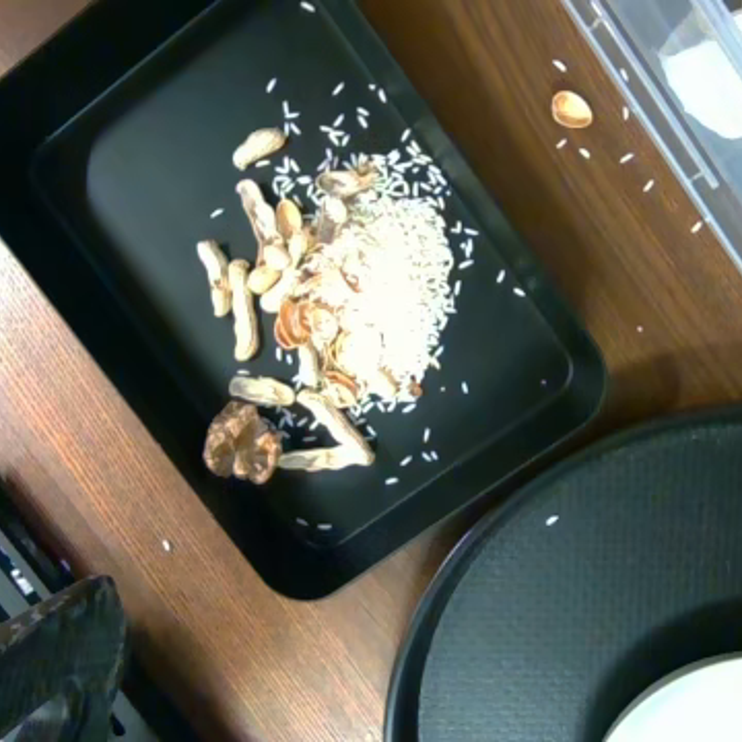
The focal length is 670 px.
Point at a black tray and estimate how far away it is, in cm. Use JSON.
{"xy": [97, 137], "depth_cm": 32.7}
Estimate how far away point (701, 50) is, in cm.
27.6
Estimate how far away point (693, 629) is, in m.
0.344
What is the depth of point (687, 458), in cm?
33.2
